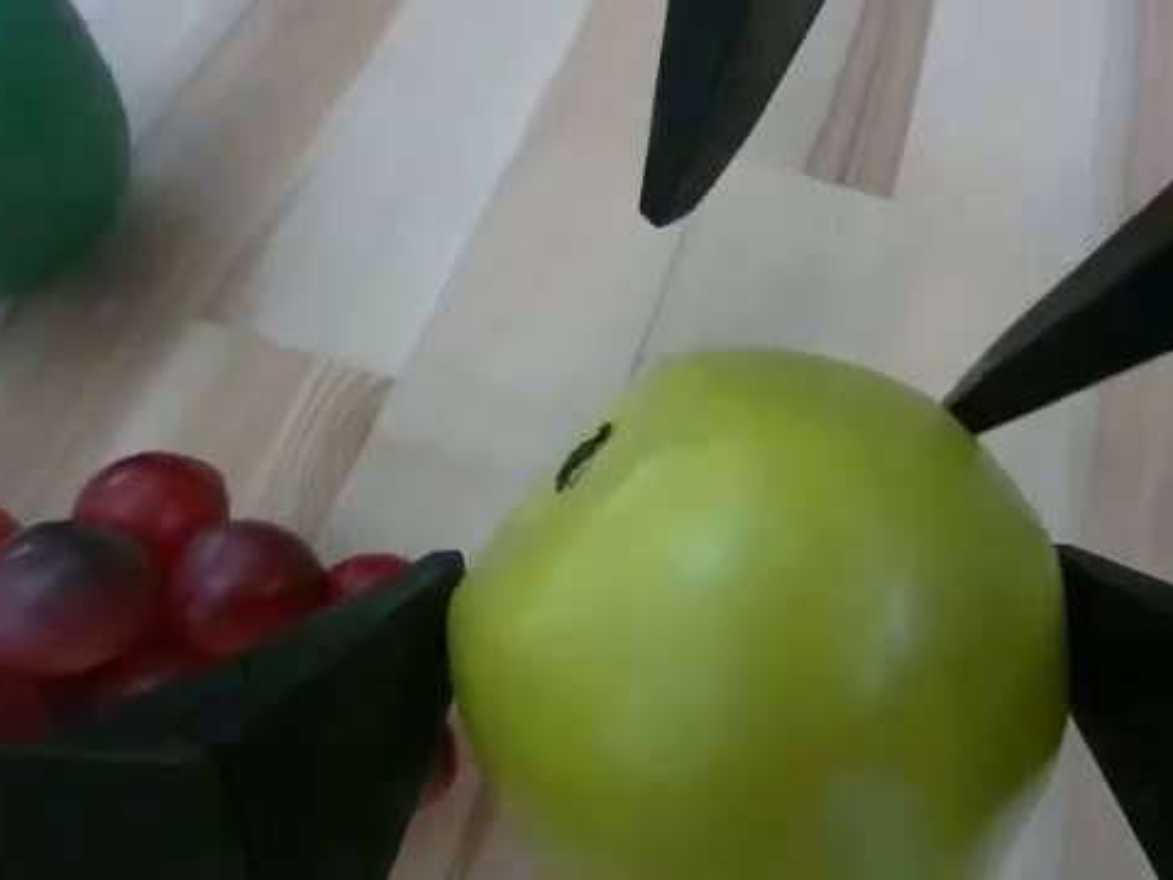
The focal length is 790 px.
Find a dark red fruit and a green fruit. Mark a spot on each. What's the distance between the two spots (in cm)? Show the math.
Dark red fruit: at (59, 590), depth ≈ 8.9 cm
Green fruit: at (758, 607), depth ≈ 7.5 cm
Gap in the image plane ≈ 7.8 cm
Depth gap = 8.9 - 7.5 = 1.4 cm
Straight-line distance = √(gap in the image plane² + depth gap²) = √(7.8² + 1.4²) = 7.9 cm
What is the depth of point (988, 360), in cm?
10.2
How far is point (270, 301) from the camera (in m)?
0.16
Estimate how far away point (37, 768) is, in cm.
4.4
